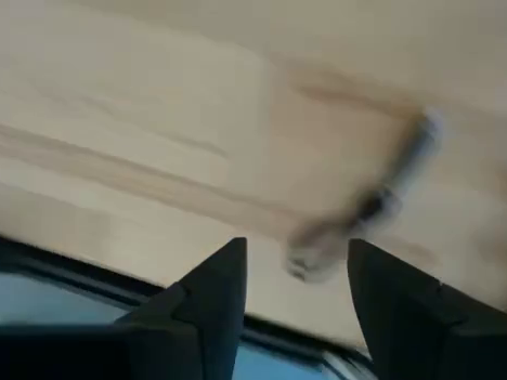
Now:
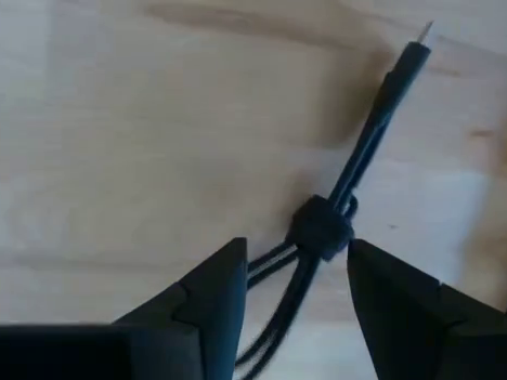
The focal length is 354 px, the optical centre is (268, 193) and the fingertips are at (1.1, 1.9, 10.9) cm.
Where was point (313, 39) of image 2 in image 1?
[386, 113]
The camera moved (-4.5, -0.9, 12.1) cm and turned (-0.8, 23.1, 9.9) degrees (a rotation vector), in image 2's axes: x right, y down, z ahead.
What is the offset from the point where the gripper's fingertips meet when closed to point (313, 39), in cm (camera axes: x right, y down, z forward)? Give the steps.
In image 1: (386, 113)
Lens distortion: small
Without the rotation = (386, 113) rotated by (0.8, -23.1, -9.9) degrees = (225, 105)
Disparity in x = 225 − 313 = -88 px
Pixels from centre = 225 − 268 = -43 px
Depth = (focal length × move right − pixels from centre × move ahead) ÷ disparity = (354 × (-4.5) − (-43) × 12.1) ÷ (-88) = (-1593 − (-520.3)) ÷ (-88) = -1072.7 ÷ (-88) = 12.2 cm
Right of the camera = (x − centre x) × depth ÷ focal length = (313 − 268) × 12.2 ÷ 354 = 1.6 cm
Down from the camera = (y − centre y) × depth ÷ focal length = (39 − 193) × 12.2 ÷ 354 = -5.3 cm
From the fingertips = (right, down, depth) − fingertips = (1.6, -5.3, 12.2) − (1.1, 1.9, 10.9) = (0.5, -7.2, 1.3) cm
Between the fingers? no
